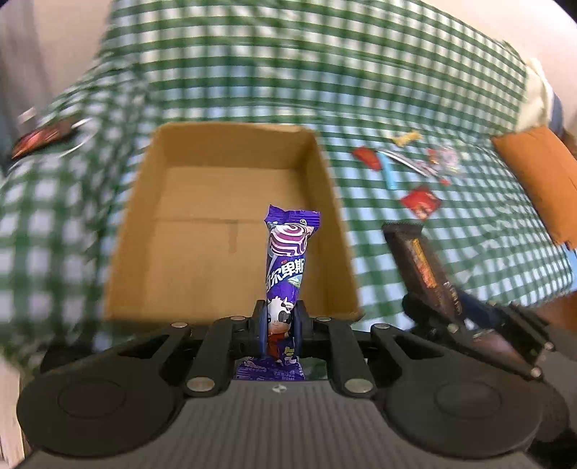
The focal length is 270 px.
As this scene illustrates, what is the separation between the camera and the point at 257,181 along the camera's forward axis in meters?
0.501

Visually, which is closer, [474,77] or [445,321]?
[445,321]

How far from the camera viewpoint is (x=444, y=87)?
0.652 m

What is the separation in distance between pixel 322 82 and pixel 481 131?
67.5 centimetres

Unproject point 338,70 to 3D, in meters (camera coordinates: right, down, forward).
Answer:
(0.156, -0.468, 0.617)

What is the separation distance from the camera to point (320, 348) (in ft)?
0.312

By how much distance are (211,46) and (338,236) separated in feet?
1.884

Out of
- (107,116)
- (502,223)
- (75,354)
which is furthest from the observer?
(502,223)

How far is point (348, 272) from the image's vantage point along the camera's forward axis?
1.019 feet

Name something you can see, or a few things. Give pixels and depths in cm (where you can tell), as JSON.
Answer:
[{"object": "orange cushion", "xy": [541, 177]}, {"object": "open cardboard box", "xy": [202, 201], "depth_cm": 45.5}, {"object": "green-and-white checked cloth", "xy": [288, 72], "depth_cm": 61.1}, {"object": "purple candy wrapper", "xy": [287, 267], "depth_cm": 15.2}, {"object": "dark brown snack bar", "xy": [414, 260], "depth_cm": 18.8}]

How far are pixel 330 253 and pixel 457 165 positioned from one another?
2.044ft

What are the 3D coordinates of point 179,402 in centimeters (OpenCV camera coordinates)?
(-2.4, 3.8, 5.1)

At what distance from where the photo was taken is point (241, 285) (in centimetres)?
38.4

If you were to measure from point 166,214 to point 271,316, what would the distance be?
1.173 ft

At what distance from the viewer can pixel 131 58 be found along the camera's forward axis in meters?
0.485

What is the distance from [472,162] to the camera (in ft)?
2.319

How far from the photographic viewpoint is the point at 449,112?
2.349ft

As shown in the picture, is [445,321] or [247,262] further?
[247,262]
